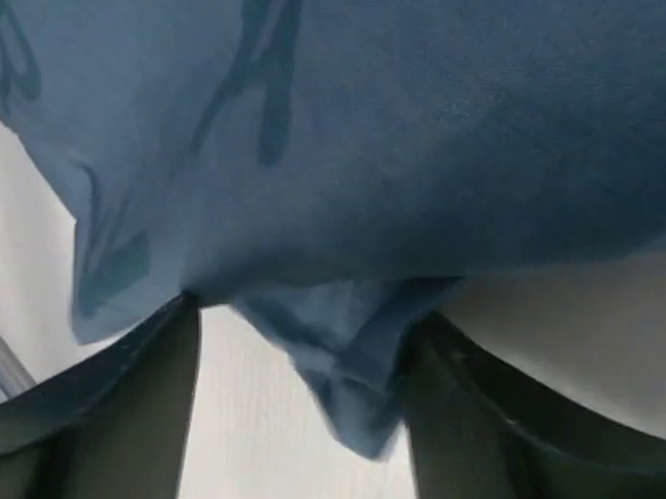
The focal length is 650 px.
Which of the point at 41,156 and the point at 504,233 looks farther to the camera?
the point at 41,156

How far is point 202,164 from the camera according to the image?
0.167 m

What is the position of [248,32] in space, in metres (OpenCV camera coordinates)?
(-0.019, -0.049, 0.142)

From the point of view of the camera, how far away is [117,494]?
89 mm

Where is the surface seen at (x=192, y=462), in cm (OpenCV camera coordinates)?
(-6.5, 9.8, 30.0)

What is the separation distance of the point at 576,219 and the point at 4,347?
1.762 feet

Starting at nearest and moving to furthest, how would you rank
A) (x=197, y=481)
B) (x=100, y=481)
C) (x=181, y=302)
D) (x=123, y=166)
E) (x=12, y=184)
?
(x=100, y=481) → (x=181, y=302) → (x=123, y=166) → (x=197, y=481) → (x=12, y=184)

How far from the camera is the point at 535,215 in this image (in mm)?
107

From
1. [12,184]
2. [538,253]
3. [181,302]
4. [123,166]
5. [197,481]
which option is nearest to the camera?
[538,253]

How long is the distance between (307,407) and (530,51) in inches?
5.32

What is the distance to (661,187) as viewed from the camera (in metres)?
0.091

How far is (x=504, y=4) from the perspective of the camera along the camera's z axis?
97 millimetres

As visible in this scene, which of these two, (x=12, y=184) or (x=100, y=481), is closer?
(x=100, y=481)

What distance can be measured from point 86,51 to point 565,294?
6.78 inches

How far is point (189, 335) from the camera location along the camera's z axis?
0.140m

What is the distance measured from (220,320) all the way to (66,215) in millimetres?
120

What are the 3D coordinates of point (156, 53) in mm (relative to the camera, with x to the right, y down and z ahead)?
(-49, -54, 174)

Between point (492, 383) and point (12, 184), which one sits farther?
point (12, 184)

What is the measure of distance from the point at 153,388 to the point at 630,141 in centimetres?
8.4

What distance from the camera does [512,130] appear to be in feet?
0.341

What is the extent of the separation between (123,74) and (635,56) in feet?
0.500

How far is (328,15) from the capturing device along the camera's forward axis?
12.3cm

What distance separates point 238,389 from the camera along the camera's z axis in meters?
0.232
